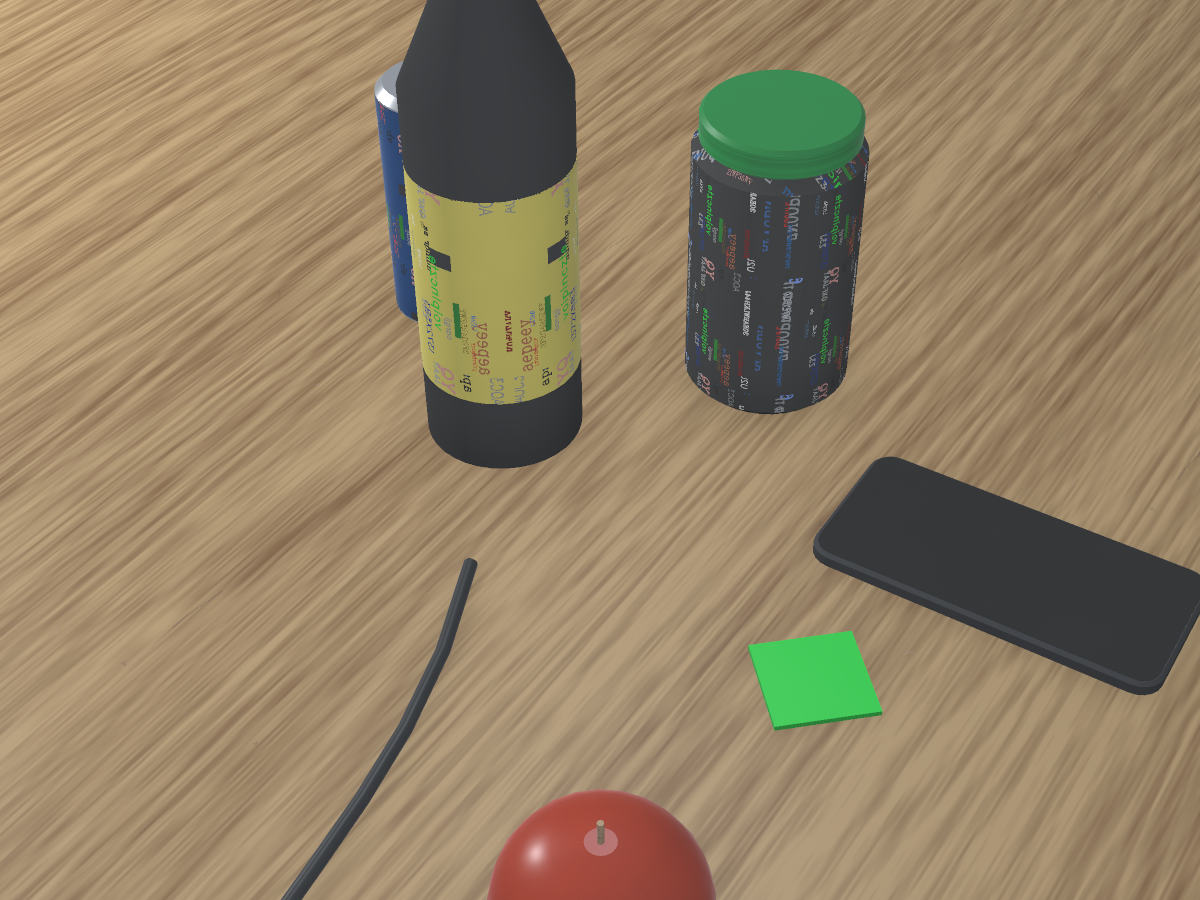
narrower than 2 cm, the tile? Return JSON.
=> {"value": false}
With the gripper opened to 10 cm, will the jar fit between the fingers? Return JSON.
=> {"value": true}
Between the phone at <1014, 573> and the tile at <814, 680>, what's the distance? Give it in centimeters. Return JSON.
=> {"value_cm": 10.8}
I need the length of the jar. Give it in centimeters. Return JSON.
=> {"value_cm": 16.4}
